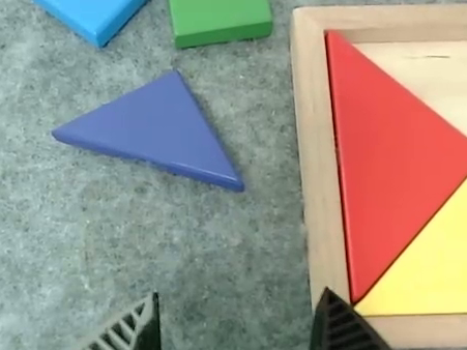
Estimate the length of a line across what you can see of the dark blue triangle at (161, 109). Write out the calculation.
Actual span ≈ 2.7 cm
Edge pixels: (147, 162), (173, 70)
Span in the image = √((173 - 147)² + (162 - 70)²) = 96 px
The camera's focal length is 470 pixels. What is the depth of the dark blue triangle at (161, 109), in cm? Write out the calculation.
Depth = focal length × actual span / span in the image = 470 × 2.7 / 96 = 13.2 cm
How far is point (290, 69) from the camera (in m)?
0.141
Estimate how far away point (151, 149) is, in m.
0.127
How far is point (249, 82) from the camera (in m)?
0.138
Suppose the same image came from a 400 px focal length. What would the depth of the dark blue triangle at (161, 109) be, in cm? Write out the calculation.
Depth = focal length × actual span / span in the image = 400 × 2.7 / 96 = 11.2 cm
